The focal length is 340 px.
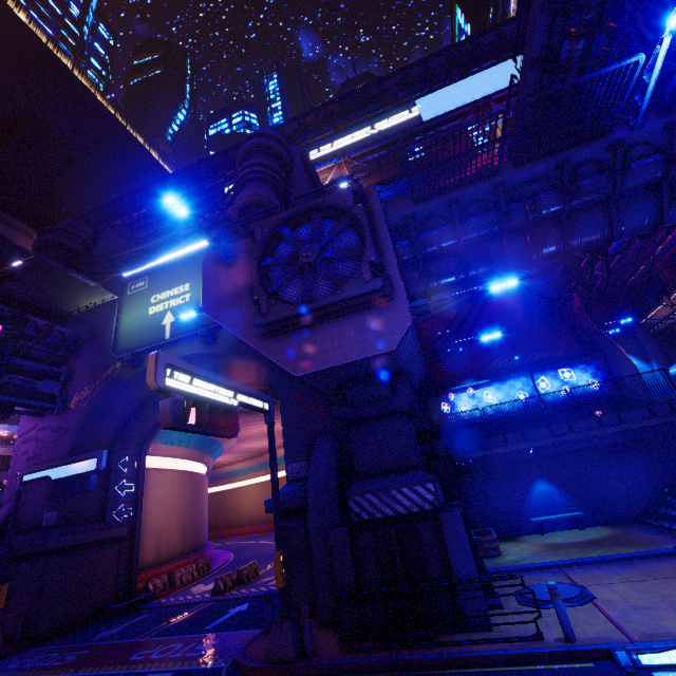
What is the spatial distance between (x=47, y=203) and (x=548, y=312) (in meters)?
90.8

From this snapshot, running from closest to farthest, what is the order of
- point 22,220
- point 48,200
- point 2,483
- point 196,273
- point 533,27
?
point 533,27 → point 196,273 → point 2,483 → point 22,220 → point 48,200

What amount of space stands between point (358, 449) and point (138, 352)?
1429cm

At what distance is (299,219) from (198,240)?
13.3 metres

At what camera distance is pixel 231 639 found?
1156 centimetres

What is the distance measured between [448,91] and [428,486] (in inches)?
1738

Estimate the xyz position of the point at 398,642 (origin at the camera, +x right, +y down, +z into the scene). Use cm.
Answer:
(156, 780, 866)

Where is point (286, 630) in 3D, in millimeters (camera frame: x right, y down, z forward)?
(-1388, 7912, 9156)

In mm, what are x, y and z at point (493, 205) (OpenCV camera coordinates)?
(5639, -4798, 12234)

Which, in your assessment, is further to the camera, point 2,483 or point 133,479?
point 2,483

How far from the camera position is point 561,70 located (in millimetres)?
13898

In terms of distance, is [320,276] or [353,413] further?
[353,413]

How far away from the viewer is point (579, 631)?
7.77 m

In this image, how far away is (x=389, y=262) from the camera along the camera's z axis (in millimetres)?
10789

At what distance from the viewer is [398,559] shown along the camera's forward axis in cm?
952

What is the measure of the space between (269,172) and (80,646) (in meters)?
22.7

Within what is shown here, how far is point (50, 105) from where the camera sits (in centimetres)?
5881

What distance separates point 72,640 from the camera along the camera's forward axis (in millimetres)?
14680

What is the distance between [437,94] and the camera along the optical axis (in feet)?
128

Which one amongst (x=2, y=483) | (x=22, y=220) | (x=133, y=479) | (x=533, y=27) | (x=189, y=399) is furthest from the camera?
(x=22, y=220)

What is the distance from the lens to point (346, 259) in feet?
35.2

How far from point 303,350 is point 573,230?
10.4m

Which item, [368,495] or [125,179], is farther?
[125,179]
